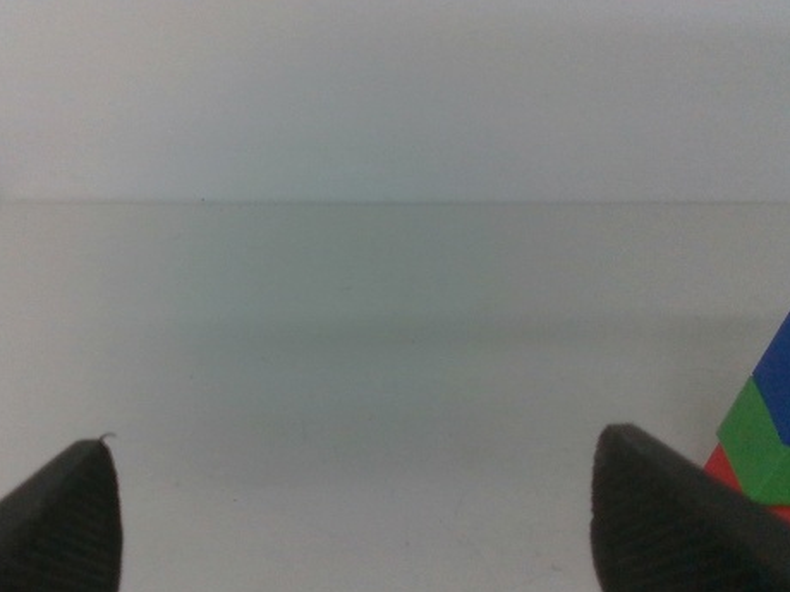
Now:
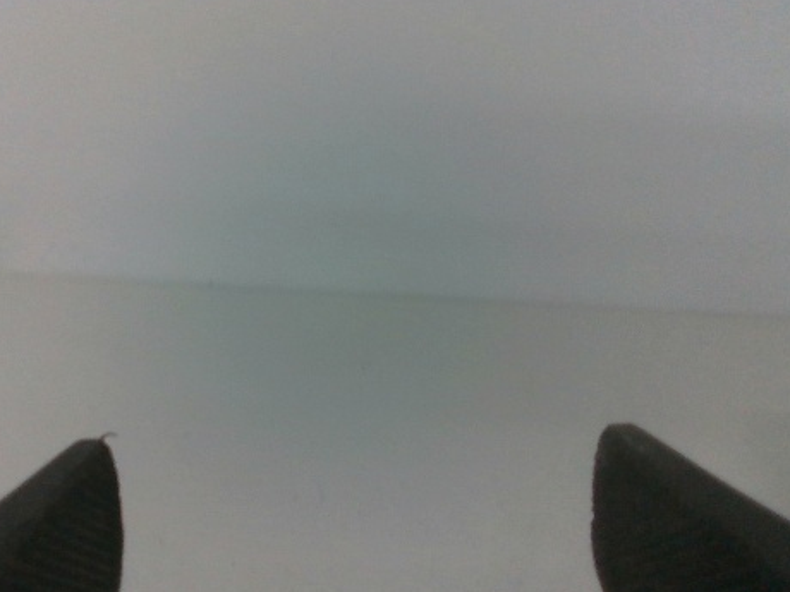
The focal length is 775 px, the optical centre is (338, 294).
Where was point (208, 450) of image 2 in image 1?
[214, 391]
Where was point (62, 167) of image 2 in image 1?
[53, 107]
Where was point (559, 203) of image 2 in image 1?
[533, 114]
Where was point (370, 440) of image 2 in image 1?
[352, 371]
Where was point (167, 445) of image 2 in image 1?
[179, 388]
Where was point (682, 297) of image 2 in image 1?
[650, 191]
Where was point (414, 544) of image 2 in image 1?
[386, 473]
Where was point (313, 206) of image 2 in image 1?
[296, 130]
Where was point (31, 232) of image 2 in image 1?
[33, 166]
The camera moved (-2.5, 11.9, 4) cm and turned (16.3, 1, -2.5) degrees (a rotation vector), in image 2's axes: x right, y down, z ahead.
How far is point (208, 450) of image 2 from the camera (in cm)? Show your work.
In image 1: (214, 391)
Lens distortion: small
Without the rotation = (214, 391) rotated by (-16.3, -1, 2.5) degrees = (180, 624)
Shift in y = 624 − 450 = 174 px
Pixels from centre = 624 − 294 = 330 px
Depth = (focal length × move down − pixels from centre × move ahead) ÷ shift = (775 × 11.9 − 330 × 4) ÷ 174 = (9222.5 − 1320) ÷ 174 = 7902.5 ÷ 174 = 45.4 cm
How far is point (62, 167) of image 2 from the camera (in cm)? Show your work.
In image 1: (53, 107)
Lens distortion: small
Without the rotation = (53, 107) rotated by (-16.3, -1, 2.5) degrees = (50, 318)
Shift in y = 318 − 167 = 151 px
Pixels from centre = 318 − 294 = 24 px
Depth = (focal length × move down − pixels from centre × move ahead) ÷ shift = (775 × 11.9 − 24 × 4) ÷ 151 = (9222.5 − 96) ÷ 151 = 9126.5 ÷ 151 = 60.4 cm
